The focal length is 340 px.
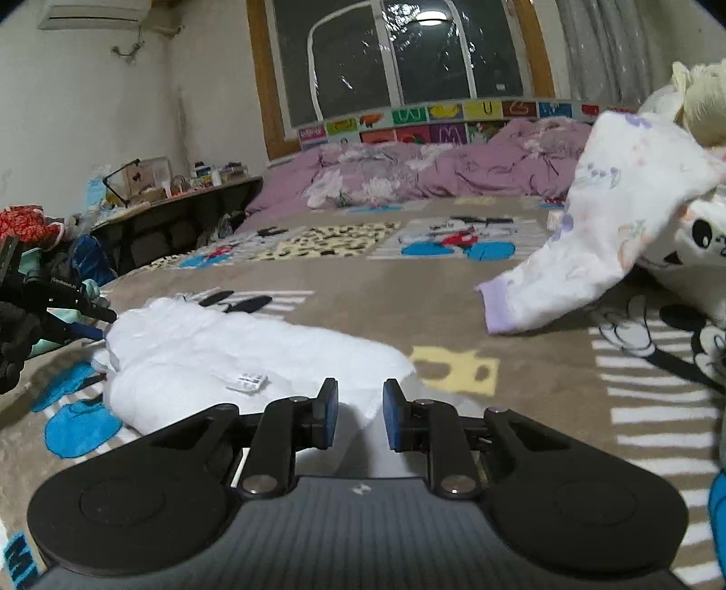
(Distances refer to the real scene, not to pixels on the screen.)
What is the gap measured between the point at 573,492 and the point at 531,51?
1727 millimetres

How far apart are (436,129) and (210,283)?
4.119 ft

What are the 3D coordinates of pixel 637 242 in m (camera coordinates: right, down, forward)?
(0.219, -0.051, 0.195)

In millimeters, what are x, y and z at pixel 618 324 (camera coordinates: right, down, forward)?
(235, 16, 239)

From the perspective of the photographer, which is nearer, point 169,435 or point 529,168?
point 169,435

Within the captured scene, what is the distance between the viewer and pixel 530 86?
116.4 cm

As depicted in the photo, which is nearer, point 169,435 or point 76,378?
point 169,435

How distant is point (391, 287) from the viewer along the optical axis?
0.40 metres

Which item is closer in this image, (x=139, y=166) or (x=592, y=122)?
(x=592, y=122)

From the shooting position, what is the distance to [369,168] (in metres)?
1.28

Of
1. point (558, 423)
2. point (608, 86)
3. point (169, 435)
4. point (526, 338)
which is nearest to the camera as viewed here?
point (169, 435)

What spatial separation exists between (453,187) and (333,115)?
82.4 centimetres

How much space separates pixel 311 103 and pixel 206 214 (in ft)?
3.29

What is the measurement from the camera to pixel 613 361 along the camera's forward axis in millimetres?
199

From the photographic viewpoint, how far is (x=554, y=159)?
3.049ft

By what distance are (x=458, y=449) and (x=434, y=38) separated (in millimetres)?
1701

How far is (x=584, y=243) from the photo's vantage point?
0.811 feet

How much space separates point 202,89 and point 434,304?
2.22 meters

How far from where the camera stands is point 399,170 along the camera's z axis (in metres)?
1.21

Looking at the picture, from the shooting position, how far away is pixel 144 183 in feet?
5.07

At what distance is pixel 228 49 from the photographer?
1493mm

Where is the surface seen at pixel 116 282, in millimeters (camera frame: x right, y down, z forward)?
(-660, -66, 747)

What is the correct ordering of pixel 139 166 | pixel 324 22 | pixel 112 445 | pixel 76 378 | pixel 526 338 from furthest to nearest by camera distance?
pixel 139 166 → pixel 324 22 → pixel 76 378 → pixel 526 338 → pixel 112 445
